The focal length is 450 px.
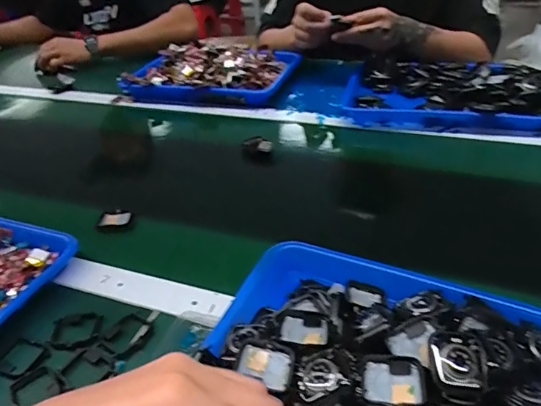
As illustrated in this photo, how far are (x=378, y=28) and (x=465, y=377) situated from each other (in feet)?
2.24

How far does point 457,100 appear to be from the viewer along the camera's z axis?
758 mm

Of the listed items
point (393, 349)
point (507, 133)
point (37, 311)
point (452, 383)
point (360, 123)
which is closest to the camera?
point (452, 383)

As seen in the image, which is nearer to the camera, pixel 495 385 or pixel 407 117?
pixel 495 385

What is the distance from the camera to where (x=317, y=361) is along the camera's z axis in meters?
0.33

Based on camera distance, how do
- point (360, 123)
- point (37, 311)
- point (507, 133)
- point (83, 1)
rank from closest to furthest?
point (37, 311)
point (507, 133)
point (360, 123)
point (83, 1)

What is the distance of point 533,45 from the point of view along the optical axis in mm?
854

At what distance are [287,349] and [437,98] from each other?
583mm

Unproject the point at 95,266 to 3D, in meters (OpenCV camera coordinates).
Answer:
(-0.198, 0.072, 0.514)

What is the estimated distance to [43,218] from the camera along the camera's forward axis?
0.98 m

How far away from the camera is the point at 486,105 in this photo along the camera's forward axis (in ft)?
2.29

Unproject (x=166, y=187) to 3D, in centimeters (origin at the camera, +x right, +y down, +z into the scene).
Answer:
(-38.0, -5.7, 164.6)

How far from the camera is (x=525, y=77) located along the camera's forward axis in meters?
0.73

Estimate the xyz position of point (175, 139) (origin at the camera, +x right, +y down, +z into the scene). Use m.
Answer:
(-0.319, -0.213, 1.519)

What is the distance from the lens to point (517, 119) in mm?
674

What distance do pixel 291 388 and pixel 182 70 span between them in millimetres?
778

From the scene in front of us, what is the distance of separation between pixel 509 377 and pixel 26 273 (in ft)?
1.53

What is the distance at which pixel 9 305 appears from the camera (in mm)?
448

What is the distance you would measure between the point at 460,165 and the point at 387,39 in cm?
29.9

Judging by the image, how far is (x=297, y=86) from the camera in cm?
97.1

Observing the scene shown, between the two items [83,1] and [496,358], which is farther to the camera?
[83,1]

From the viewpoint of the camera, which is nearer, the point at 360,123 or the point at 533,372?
the point at 533,372
